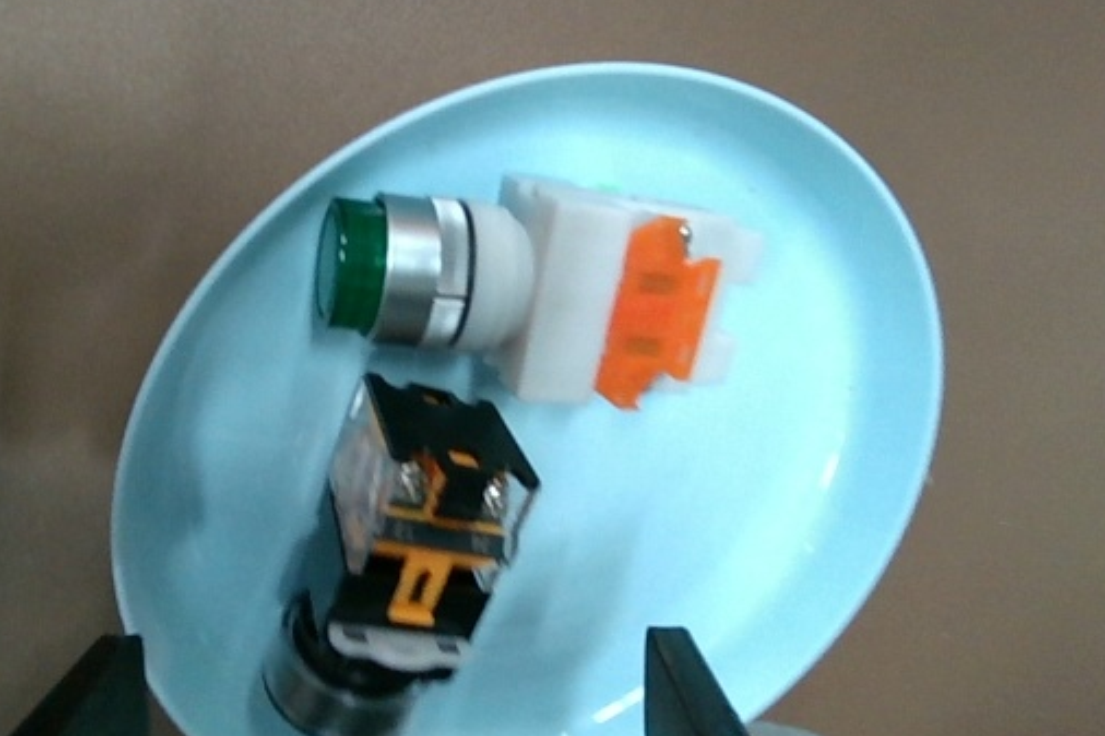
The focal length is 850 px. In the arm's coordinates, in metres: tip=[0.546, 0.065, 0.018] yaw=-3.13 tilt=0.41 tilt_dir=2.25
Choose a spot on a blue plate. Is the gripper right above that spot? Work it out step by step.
Blue plate: at (741, 507)
Spot straight below the gripper: (401, 650)
Error right in the picture ≈ 0.093 m
Error up in the picture ≈ -0.004 m
Picture right, in the arm's axes = (cos(yaw), sin(yaw)) = (cos(-3.13), sin(-3.13)) = (-1.000, -0.012)
Picture up, in the arm's axes = (-sin(yaw), cos(yaw)) = (0.012, -1.000)
Move = error right × picture right + error up × picture up = 0.093 × (-1.000, -0.012) + (-0.004) × (0.012, -1.000) = (-0.093, 0.003) m
Goal = tip + move = (0.546, 0.065) + (-0.093, 0.003) = (0.453, 0.068) m
Distance to move = √((-0.093)² + 0.003²) = 0.093 m
Lined up (within 0.02 m)? 0.093 ≥ 0.02, so no
